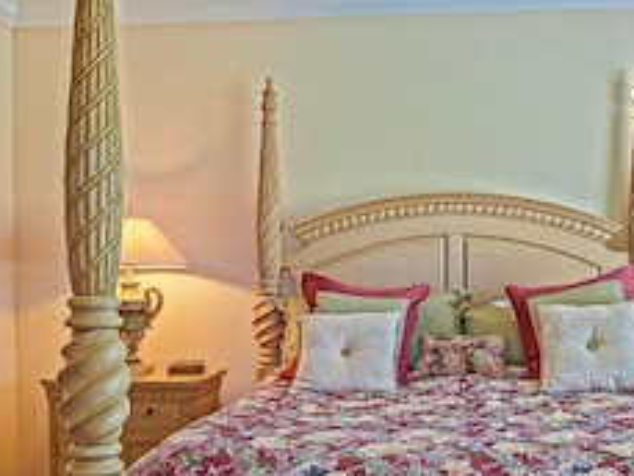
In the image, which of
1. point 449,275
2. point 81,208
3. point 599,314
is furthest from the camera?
point 449,275

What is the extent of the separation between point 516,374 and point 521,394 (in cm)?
45

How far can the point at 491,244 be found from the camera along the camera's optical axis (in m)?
4.43

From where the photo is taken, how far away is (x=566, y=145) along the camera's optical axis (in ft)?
14.6

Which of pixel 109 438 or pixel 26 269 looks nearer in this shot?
pixel 109 438

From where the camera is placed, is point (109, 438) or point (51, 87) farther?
point (51, 87)

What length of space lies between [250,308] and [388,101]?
1333mm

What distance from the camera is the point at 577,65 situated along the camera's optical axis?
444cm

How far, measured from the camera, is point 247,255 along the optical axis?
4.75 metres

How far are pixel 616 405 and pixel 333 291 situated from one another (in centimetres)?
144

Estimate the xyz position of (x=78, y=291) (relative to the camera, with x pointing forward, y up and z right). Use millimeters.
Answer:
(2194, -136, -578)

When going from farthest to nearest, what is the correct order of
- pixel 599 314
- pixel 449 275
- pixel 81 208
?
pixel 449 275, pixel 599 314, pixel 81 208

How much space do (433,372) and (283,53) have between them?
1.98 meters

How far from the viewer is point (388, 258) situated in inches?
178

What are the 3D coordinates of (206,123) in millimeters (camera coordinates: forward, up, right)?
(4795, 612, -582)

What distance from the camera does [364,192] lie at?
4.63 metres

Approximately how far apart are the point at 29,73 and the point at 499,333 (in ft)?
9.67

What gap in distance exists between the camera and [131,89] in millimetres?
4851

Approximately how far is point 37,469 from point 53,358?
63 cm

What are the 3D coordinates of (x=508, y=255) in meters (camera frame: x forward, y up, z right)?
(4.41, -0.10, 0.99)

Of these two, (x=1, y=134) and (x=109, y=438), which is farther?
(x=1, y=134)

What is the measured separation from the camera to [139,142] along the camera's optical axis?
4.87 metres

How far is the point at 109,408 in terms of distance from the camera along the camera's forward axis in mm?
2162
